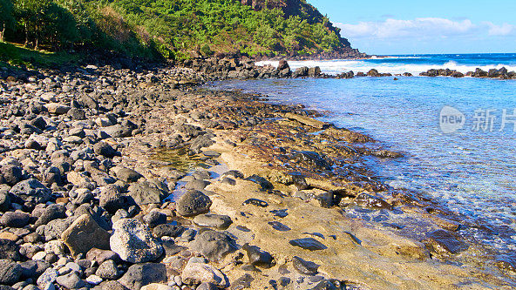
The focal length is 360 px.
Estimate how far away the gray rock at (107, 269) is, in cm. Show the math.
Edges: (95, 272), (118, 272)
Actual span ≈ 30.7 cm
Apparent span = 118 − 95 = 23 px
Distance = focal length × actual span ÷ apparent span = 360 × 30.7 ÷ 23 = 480.5 cm
